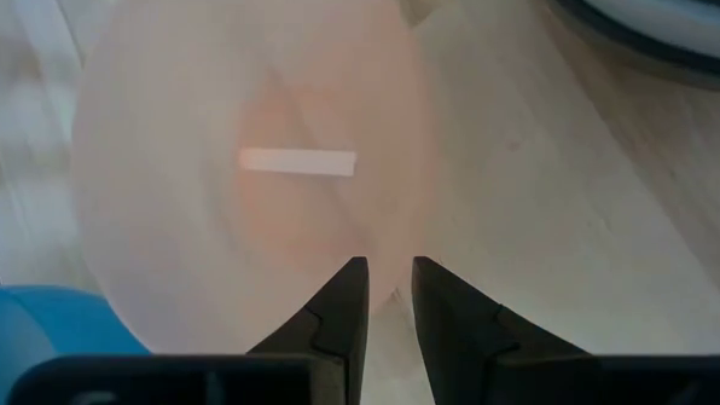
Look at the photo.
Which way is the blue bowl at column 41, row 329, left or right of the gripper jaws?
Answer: Left.
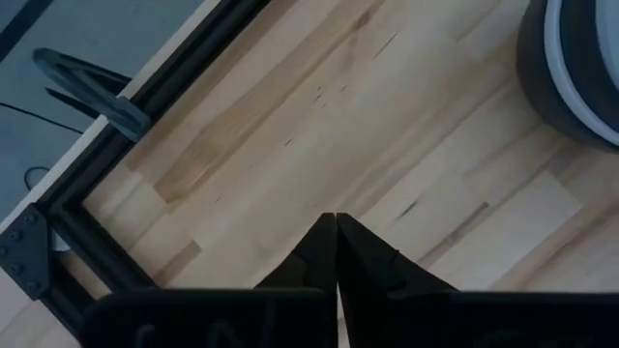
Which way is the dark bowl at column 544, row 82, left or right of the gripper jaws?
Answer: Right.
